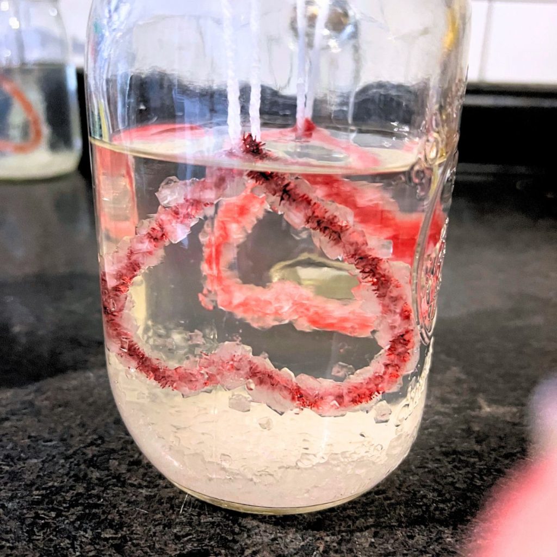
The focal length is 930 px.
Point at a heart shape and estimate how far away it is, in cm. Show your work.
Location: (236, 354)
Edge pixels: (116, 249), (417, 347)
Apparent size = √((417 − 116)² + (347 − 249)²) = 317 px
Real size ≈ 7.8 cm
Depth = focal length × real size / apparent size = 930 × 7.8 / 317 = 22.9 cm
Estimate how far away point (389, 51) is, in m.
0.259
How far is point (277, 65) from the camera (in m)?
0.276
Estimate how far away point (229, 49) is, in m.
0.243
